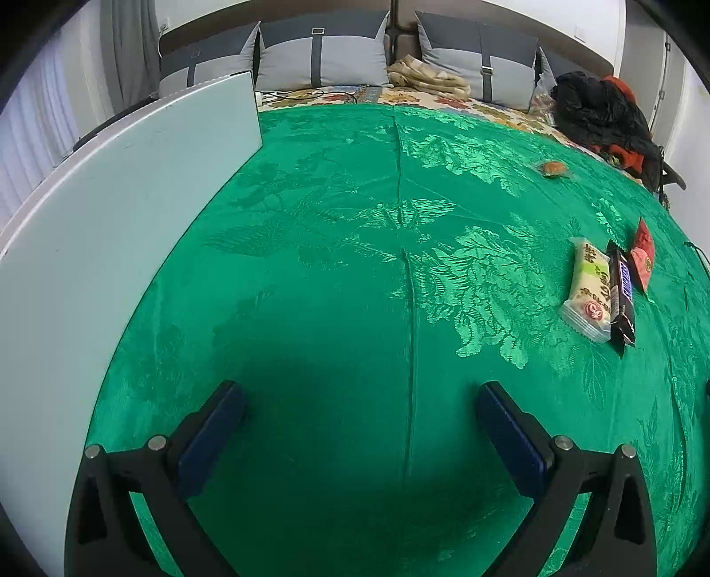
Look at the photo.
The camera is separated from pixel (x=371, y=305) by 147 millimetres.
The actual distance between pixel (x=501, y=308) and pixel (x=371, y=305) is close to 76 millimetres.
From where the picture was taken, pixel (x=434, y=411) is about 114 millimetres away.
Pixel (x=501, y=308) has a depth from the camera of 144 millimetres.
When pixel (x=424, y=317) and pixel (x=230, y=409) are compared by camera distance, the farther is pixel (x=424, y=317).
